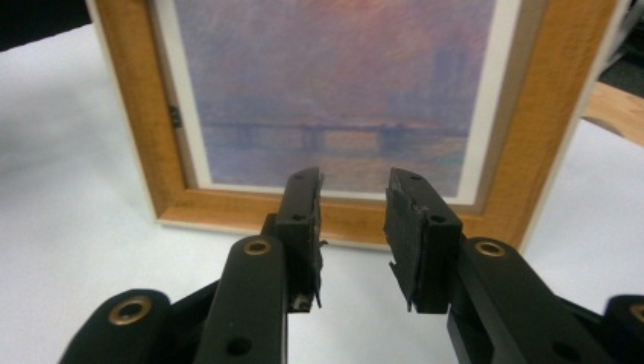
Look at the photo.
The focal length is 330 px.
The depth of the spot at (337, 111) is 18 cm.
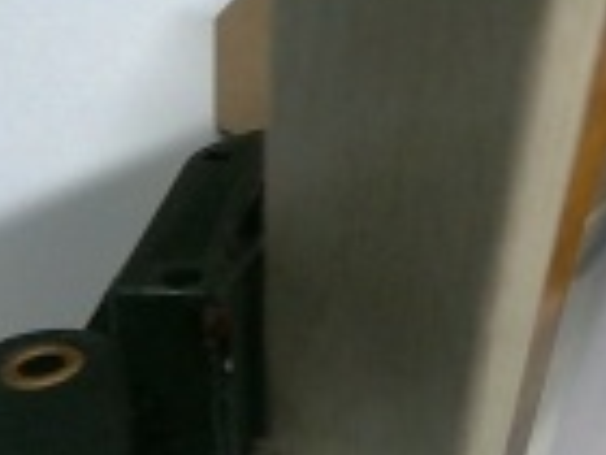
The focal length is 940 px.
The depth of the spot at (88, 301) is 24 cm.
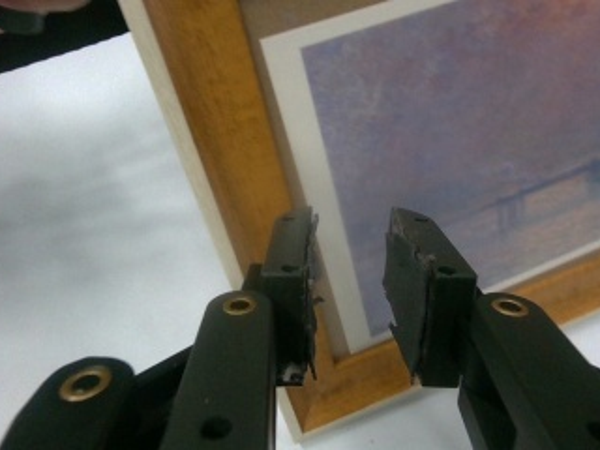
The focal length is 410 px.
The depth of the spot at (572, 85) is 15 cm.
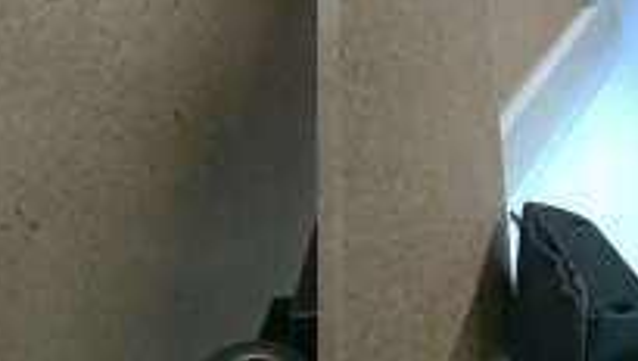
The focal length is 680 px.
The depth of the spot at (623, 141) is 22 cm.
